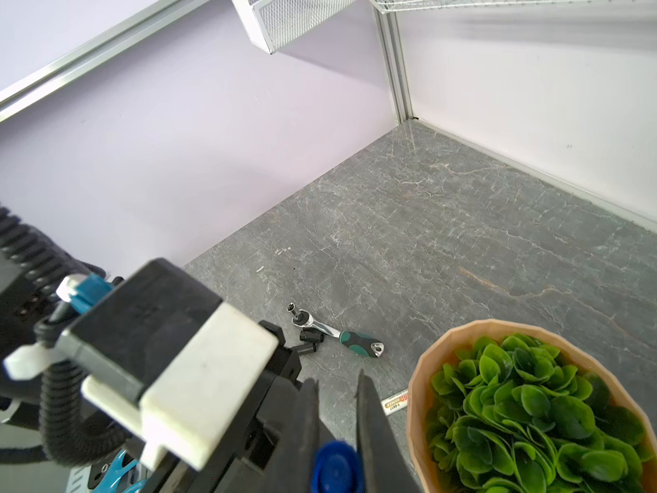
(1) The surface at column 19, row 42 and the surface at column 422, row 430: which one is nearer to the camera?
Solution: The surface at column 422, row 430
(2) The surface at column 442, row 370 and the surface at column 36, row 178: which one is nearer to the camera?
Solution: The surface at column 442, row 370
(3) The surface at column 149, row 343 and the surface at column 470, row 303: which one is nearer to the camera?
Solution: The surface at column 149, row 343
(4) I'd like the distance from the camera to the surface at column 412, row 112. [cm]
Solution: 70.2 cm
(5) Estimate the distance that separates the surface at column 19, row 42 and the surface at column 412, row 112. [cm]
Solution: 74.2 cm
